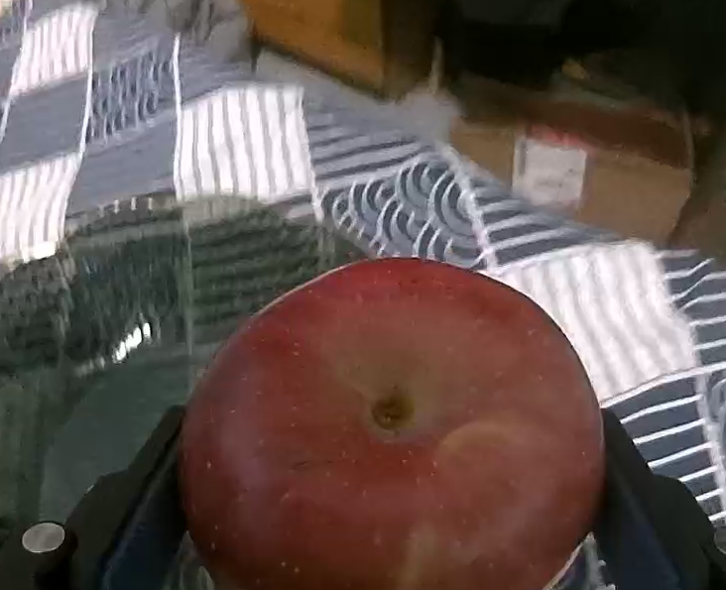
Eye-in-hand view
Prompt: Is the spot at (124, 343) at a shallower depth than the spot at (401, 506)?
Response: No.

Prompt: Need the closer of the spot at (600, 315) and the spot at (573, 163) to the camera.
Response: The spot at (600, 315) sits closer.

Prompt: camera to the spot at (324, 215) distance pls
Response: It's about 30.3 cm away.

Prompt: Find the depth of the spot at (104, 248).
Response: Somewhere near 31.2 cm.

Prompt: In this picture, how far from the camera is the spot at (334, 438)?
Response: Somewhere near 8.6 cm.

